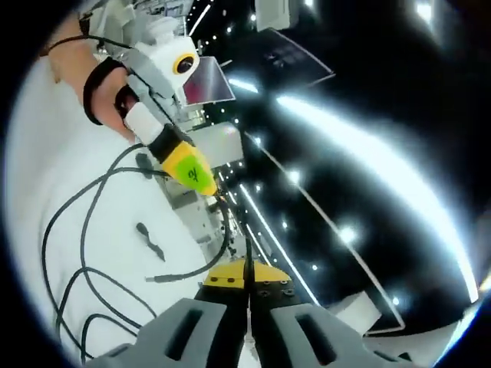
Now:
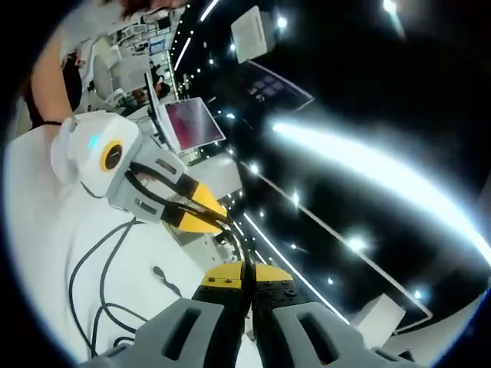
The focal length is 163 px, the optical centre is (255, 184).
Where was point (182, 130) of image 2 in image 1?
[190, 85]
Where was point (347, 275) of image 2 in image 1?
[333, 266]
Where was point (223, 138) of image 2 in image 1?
[233, 98]
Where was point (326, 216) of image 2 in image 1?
[322, 200]
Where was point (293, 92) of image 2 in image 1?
[313, 64]
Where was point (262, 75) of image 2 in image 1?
[283, 43]
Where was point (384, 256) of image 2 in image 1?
[372, 253]
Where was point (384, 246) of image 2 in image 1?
[374, 243]
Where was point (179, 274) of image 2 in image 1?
[166, 235]
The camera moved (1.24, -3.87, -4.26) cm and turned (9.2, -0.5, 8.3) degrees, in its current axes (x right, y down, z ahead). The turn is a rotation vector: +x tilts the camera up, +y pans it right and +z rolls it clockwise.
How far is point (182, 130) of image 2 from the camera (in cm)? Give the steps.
Match in image 1: (190, 85)
Lens distortion: too large to triangulate
Estimated depth ~ 68.1 cm
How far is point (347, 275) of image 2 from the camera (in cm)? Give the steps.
Match in image 1: (333, 266)
Lens distortion: too large to triangulate
Estimated depth ~ 282.7 cm
